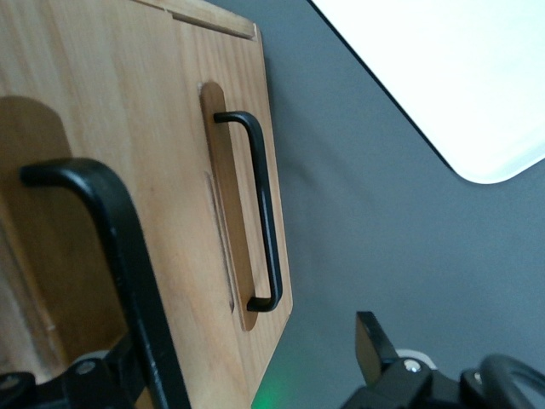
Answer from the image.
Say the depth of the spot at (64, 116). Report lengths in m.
0.128 metres.

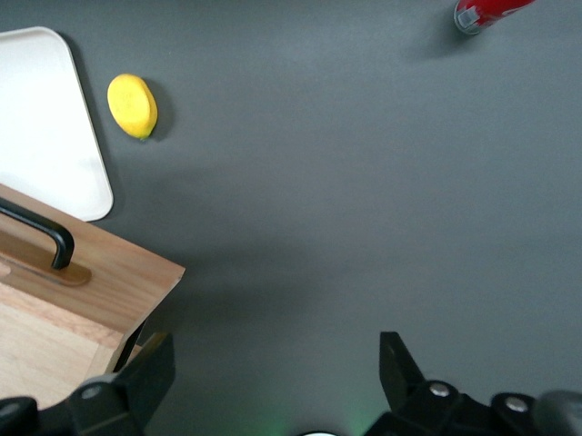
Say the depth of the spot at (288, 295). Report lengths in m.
0.577 metres.

